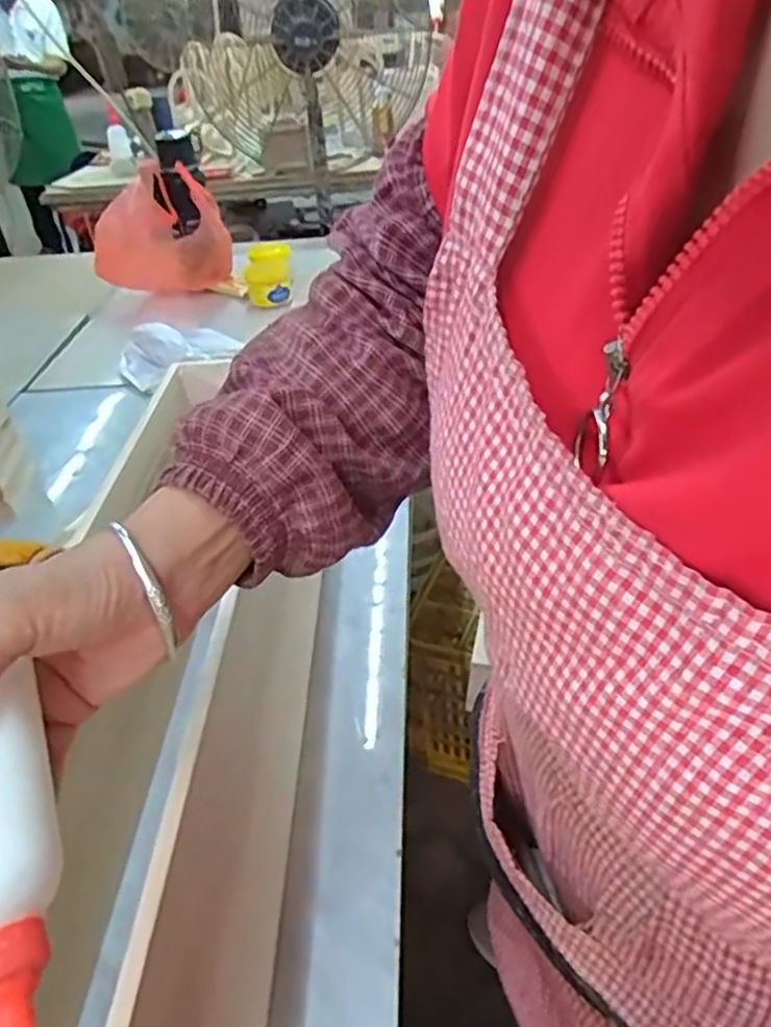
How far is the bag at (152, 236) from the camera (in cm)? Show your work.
Edges: (93, 237), (231, 237)
True size ~ 24.1 cm
Size in the image = 231 - 93 = 138 px
Focal length ~ 740 px
Depth = focal length * true size / size in the image = 740 * 24.1 / 138 = 129.2 cm
